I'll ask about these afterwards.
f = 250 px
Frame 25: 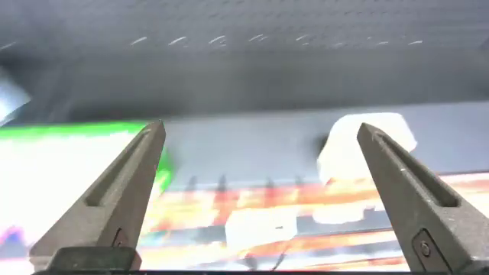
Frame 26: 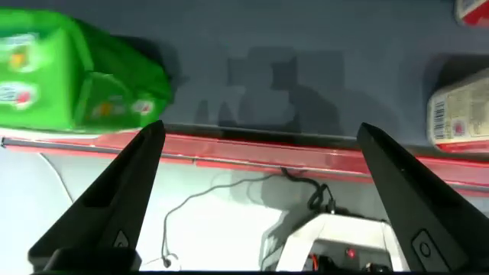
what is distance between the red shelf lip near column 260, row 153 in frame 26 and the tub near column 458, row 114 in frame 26 ~147mm
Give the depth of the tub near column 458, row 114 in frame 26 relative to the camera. That's 175mm.
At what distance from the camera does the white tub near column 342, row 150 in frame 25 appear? Roughly 322mm from the viewpoint.
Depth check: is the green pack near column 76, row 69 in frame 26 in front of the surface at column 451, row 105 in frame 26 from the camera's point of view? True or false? true
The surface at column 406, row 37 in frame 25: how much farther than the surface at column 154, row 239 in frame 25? 176mm.
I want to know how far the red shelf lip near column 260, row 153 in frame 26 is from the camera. About 225mm.
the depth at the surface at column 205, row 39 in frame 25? Close to 477mm.
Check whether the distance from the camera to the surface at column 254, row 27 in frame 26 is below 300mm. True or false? true
